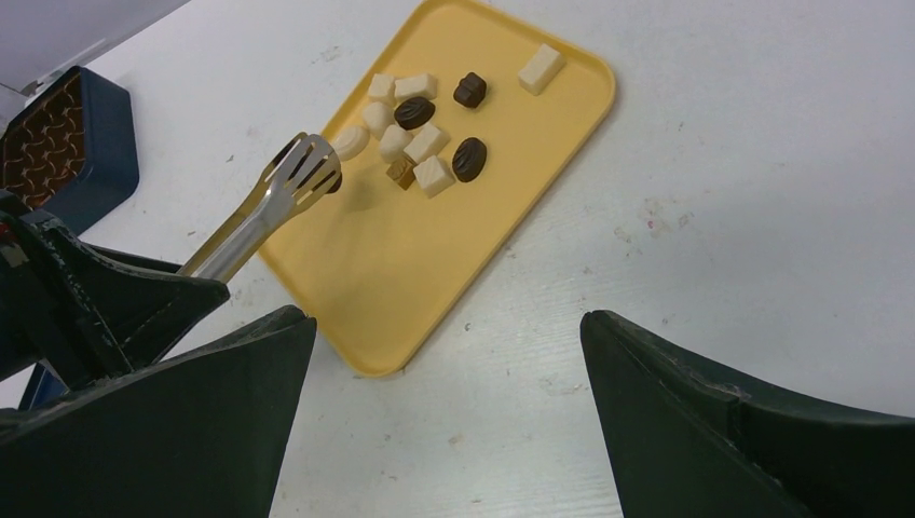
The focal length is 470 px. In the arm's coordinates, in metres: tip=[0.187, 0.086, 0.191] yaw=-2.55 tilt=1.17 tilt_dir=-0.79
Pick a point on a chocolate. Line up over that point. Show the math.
Chocolate: at (414, 112)
Going straight down, the gripper lands at: (561, 351)
Error right in the image ≈ -0.112 m
Error up in the image ≈ 0.206 m
Image right, in the arm's axes = (cos(yaw), sin(yaw)) = (cos(-2.55), sin(-2.55)) = (-0.830, -0.558)
Image up, in the arm's axes = (-sin(yaw), cos(yaw)) = (0.558, -0.830)
Move = error right × image right + error up × image up = -0.112 × (-0.830, -0.558) + 0.206 × (0.558, -0.830) = (0.208, -0.108) m
Goal = tip + move = (0.187, 0.086) + (0.208, -0.108) = (0.395, -0.022) m
Length of the move = √(0.208² + (-0.108)²) = 0.234 m
Lined up before the move (within 0.02 m)? 0.234 ≥ 0.02, so no
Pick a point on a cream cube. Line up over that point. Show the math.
Cream cube: at (544, 65)
Going straight down, the gripper lands at: (561, 351)
Error right in the image ≈ 0.003 m
Error up in the image ≈ 0.217 m
Image right, in the arm's axes = (cos(yaw), sin(yaw)) = (cos(-2.55), sin(-2.55)) = (-0.830, -0.558)
Image up, in the arm's axes = (-sin(yaw), cos(yaw)) = (0.558, -0.830)
Move = error right × image right + error up × image up = 0.003 × (-0.830, -0.558) + 0.217 × (0.558, -0.830) = (0.119, -0.182) m
Goal = tip + move = (0.187, 0.086) + (0.119, -0.182) = (0.306, -0.096) m
Length of the move = √(0.119² + (-0.182)²) = 0.217 m
Lined up before the move (within 0.02 m)? 0.217 ≥ 0.02, so no
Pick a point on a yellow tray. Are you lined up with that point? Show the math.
Yellow tray: at (376, 259)
Going straight down, the gripper lands at: (561, 351)
Error right in the image ≈ -0.153 m
Error up in the image ≈ 0.081 m
Image right, in the arm's axes = (cos(yaw), sin(yaw)) = (cos(-2.55), sin(-2.55)) = (-0.830, -0.558)
Image up, in the arm's axes = (-sin(yaw), cos(yaw)) = (0.558, -0.830)
Move = error right × image right + error up × image up = -0.153 × (-0.830, -0.558) + 0.081 × (0.558, -0.830) = (0.172, 0.018) m
Goal = tip + move = (0.187, 0.086) + (0.172, 0.018) = (0.359, 0.104) m
Length of the move = √(0.172² + 0.018²) = 0.173 m
Lined up (within 0.02 m)? 0.173 ≥ 0.02, so no
